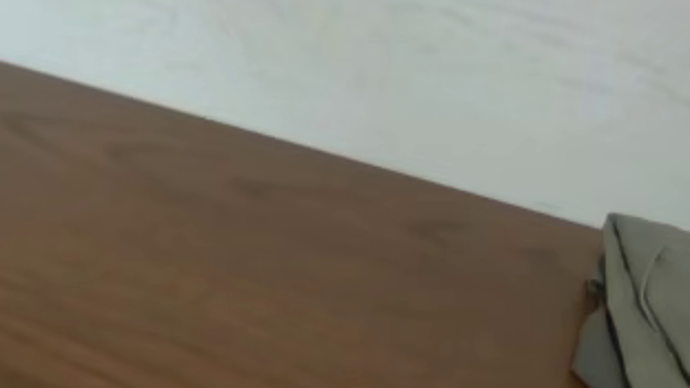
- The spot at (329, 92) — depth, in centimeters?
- 61.9cm.
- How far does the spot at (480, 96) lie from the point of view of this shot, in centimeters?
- 59.6cm.
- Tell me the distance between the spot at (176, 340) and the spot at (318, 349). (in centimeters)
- 7.7cm.
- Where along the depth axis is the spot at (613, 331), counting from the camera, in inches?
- 17.1in.
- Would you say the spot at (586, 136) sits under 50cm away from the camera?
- No.
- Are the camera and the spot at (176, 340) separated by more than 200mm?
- Yes.
